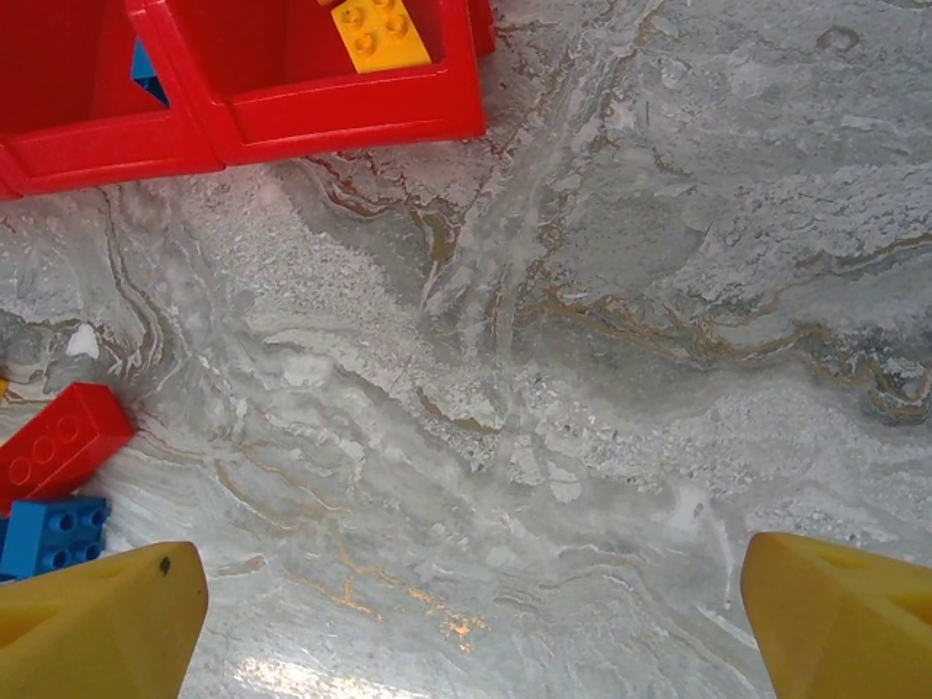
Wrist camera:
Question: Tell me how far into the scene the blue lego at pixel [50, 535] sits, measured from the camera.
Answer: 24.9 cm

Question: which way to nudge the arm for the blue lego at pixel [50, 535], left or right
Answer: Left

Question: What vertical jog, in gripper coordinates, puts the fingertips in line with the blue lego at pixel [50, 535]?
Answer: Down: 10.9 cm

